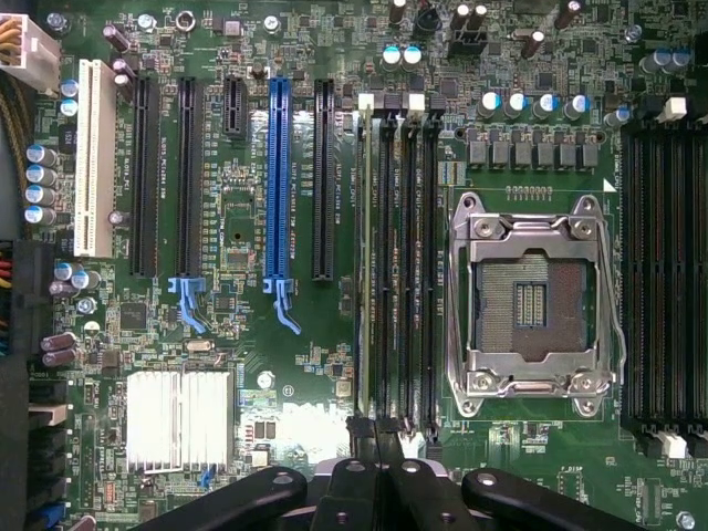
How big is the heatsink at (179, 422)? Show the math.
Actual span ≈ 4.5 cm
Edge pixels: (127, 422), (231, 422)
Span in pixels = 231 - 127 = 104 px
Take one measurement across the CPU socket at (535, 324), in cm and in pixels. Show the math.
Actual span ≈ 8.3 cm
Edge pixels: (535, 215), (535, 396)
Span in pixels = 396 - 215 = 181 px
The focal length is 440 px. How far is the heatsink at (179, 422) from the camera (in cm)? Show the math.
Depth = focal length × actual span / span in pixels = 440 × 4.5 / 104 = 19.0 cm
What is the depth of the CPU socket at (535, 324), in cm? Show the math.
Depth = focal length × actual span / span in pixels = 440 × 8.3 / 181 = 20.2 cm
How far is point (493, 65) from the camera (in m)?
0.205
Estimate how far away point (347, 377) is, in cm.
20.0
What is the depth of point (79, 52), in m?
0.202
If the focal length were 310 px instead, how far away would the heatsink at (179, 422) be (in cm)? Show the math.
Depth = focal length × actual span / span in pixels = 310 × 4.5 / 104 = 13.4 cm
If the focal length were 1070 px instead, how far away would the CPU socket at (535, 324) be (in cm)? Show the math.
Depth = focal length × actual span / span in pixels = 1070 × 8.3 / 181 = 49.1 cm
